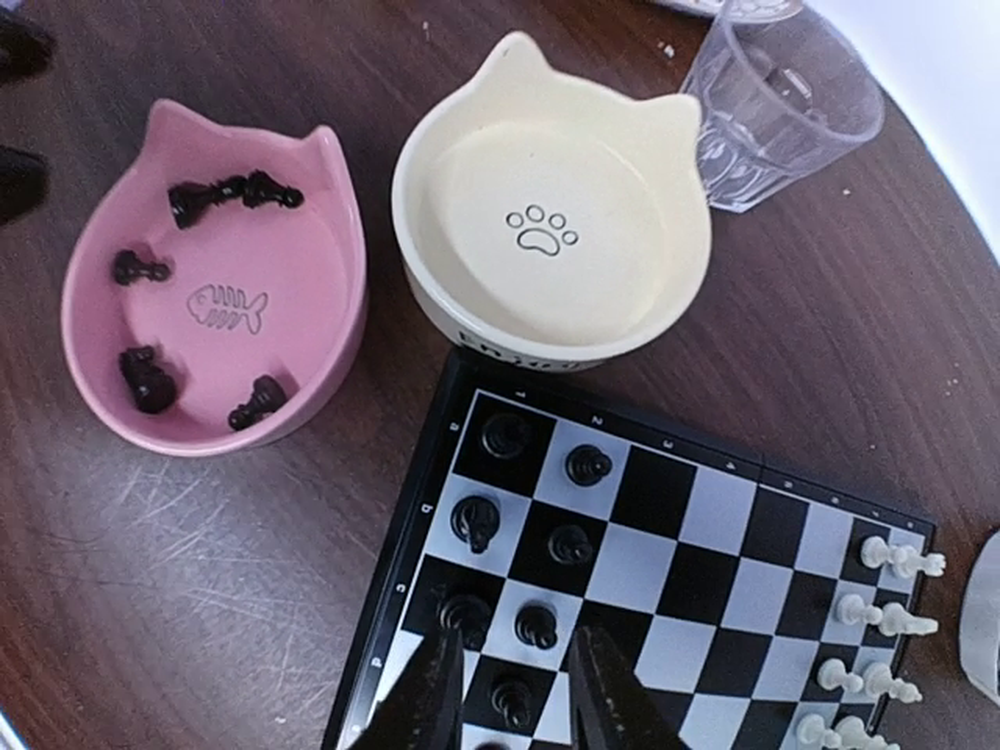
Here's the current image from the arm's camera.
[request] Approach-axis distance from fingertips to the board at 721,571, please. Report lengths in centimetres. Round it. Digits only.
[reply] 9
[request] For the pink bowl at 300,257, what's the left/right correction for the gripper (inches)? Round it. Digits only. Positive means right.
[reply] -3
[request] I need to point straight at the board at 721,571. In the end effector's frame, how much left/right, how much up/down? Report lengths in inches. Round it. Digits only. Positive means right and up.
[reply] 3, -3
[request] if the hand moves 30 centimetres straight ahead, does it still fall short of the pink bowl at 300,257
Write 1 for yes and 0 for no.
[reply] 0
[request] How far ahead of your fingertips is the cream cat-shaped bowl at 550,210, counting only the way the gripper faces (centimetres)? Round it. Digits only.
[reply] 17
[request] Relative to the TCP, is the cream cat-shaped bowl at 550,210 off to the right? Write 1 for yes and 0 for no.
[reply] 1
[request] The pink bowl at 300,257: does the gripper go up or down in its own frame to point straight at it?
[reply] up
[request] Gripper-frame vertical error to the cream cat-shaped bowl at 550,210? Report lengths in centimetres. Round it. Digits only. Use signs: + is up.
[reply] 6
